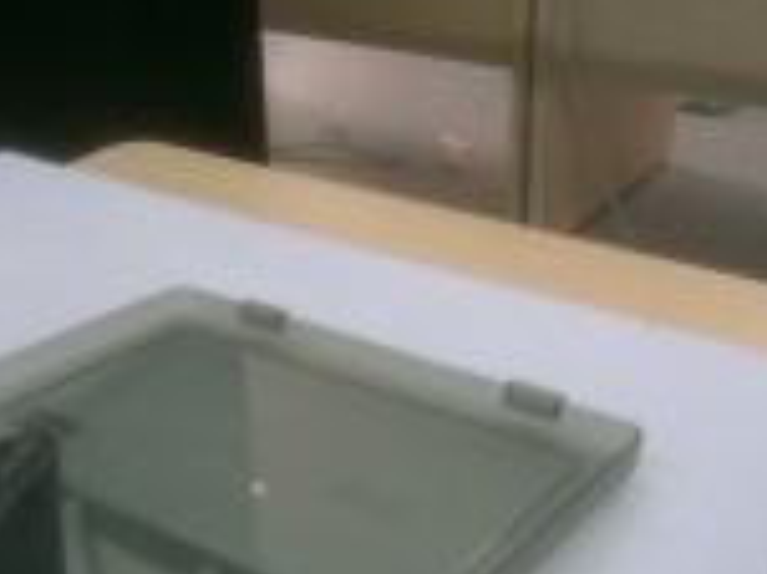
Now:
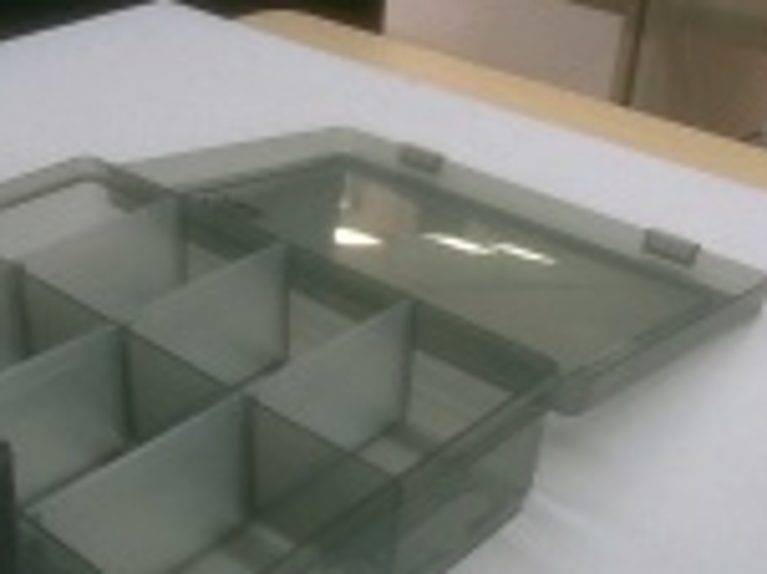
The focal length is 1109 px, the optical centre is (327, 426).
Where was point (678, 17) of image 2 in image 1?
[565, 66]
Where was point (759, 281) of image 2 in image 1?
[630, 439]
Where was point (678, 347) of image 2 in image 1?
[543, 544]
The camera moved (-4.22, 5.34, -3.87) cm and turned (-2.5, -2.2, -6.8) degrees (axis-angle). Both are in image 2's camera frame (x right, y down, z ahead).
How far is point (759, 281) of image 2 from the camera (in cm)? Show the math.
In image 1: (630, 439)
Lens distortion: small
Without the rotation = (630, 439) rotated by (2.5, 2.2, 6.8) degrees = (675, 429)
Disparity in y = 429 - 281 = 148 px
Pixels from centre = 429 - 426 = 3 px
Depth = (focal length × move down - pixels from centre × move ahead) / disparity = (1109 × 5.34 - 3 × (-3.87)) / 148 = (5922.06 - (-11.61)) / 148 = 5933.67 / 148 = 40.1 cm
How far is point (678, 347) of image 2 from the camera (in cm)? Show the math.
In image 1: (543, 544)
Lens distortion: small
Without the rotation = (543, 544) rotated by (2.5, 2.2, 6.8) degrees = (574, 523)
Disparity in y = 523 - 347 = 176 px
Pixels from centre = 523 - 426 = 97 px
Depth = (focal length × move down - pixels from centre × move ahead) / disparity = (1109 × 5.34 - 97 × (-3.87)) / 176 = (5922.06 - (-375.39)) / 176 = 6297.45 / 176 = 35.8 cm
